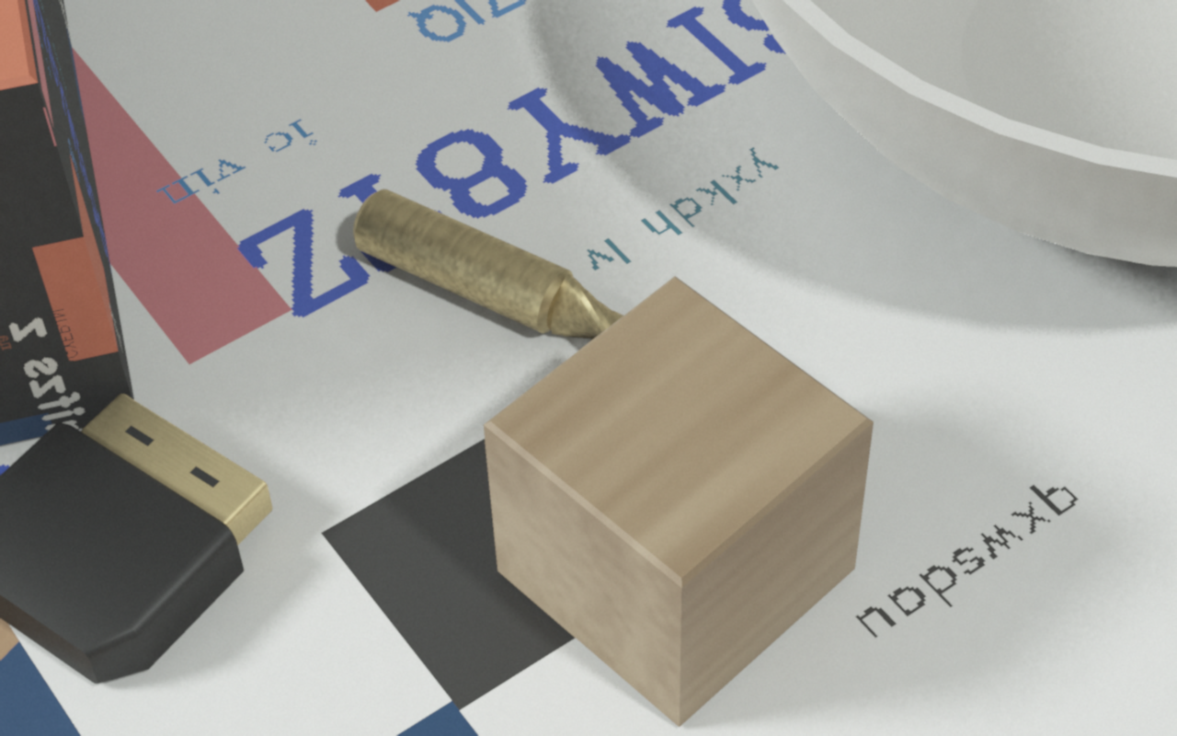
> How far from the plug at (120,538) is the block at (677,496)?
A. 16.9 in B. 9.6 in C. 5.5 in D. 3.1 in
D
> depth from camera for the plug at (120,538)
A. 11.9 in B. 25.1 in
A
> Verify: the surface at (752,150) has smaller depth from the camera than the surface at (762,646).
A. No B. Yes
A
